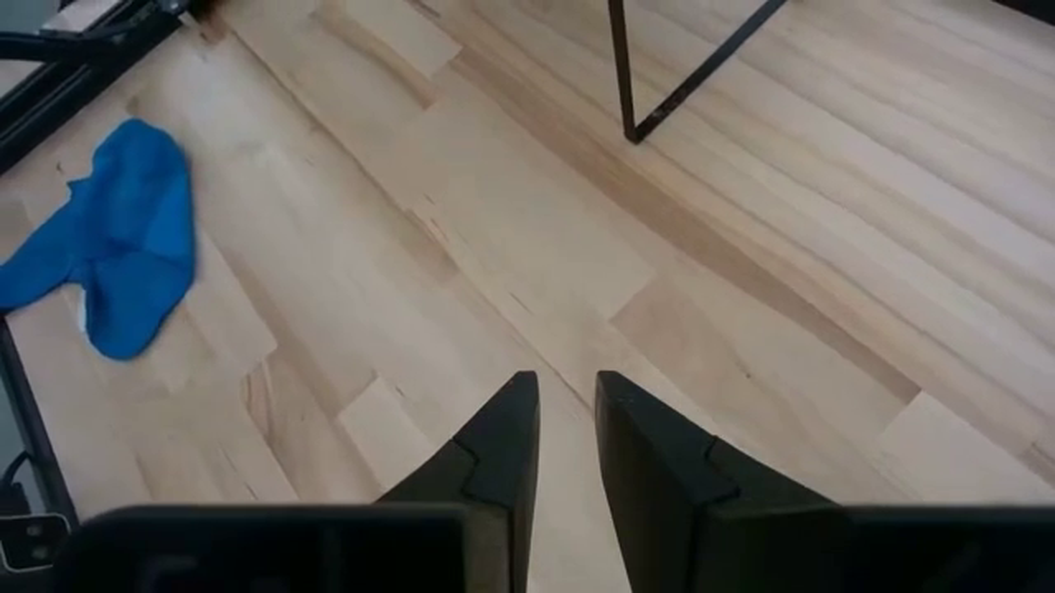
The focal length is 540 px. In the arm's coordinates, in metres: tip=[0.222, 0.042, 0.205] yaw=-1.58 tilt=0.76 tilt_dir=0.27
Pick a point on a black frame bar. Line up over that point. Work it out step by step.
Black frame bar: at (635, 130)
Spot straight below the gripper: (643, 465)
Offset right in the picture ≈ 0.012 m
Offset up in the picture ≈ 0.231 m
Picture right, in the arm's axes = (cos(yaw), sin(yaw)) = (cos(-1.58), sin(-1.58)) = (-0.009, -1.000)
Picture up, in the arm's axes = (-sin(yaw), cos(yaw)) = (1.000, -0.009)
Move = offset right * picture right + offset up * picture up = 0.012 * (-0.009, -1.000) + 0.231 * (1.000, -0.009) = (0.231, -0.014) m
Goal = tip + move = (0.222, 0.042) + (0.231, -0.014) = (0.453, 0.028) m
Length of the move = sqrt(0.231^2 + (-0.014)^2) = 0.231 m
Already lined up (within 0.02 m)? 0.231 >= 0.02, so no
